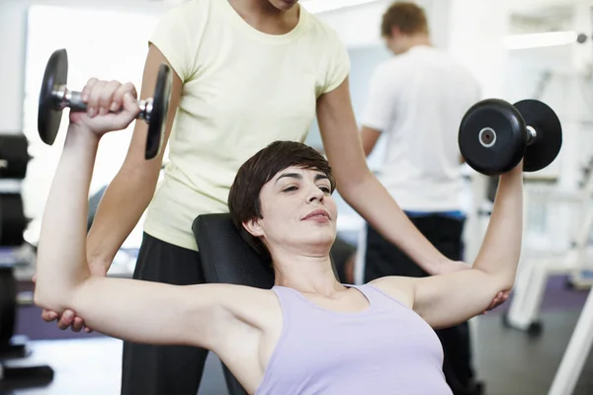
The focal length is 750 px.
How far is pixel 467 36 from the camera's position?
21.1ft

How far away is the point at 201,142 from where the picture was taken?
139 cm

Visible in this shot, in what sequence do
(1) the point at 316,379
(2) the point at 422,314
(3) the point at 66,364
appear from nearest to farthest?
(1) the point at 316,379 < (2) the point at 422,314 < (3) the point at 66,364

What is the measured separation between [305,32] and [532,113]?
51cm

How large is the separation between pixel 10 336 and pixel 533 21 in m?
5.32

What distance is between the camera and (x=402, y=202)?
2.48 meters

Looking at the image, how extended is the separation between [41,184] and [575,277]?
3881mm

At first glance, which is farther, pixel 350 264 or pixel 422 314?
pixel 350 264

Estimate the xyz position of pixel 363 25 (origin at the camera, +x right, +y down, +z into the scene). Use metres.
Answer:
(0.57, -1.46, 6.39)

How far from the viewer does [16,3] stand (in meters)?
5.55

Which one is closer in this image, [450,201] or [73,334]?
[450,201]

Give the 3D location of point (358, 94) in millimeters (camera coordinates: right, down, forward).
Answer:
(523, -875, 6379)

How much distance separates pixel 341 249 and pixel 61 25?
2795mm

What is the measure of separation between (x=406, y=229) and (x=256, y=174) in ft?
1.22

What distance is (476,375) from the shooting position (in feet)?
10.5

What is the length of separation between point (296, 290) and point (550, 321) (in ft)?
11.7

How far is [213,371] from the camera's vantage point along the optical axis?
10.8 feet

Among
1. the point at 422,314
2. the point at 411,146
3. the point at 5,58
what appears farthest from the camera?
the point at 5,58

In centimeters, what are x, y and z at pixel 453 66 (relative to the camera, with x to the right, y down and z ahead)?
(52, -44, 252)

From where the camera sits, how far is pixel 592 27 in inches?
102

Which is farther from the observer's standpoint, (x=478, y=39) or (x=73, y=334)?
(x=478, y=39)

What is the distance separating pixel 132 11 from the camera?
228 inches

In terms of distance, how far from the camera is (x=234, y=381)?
1314 mm
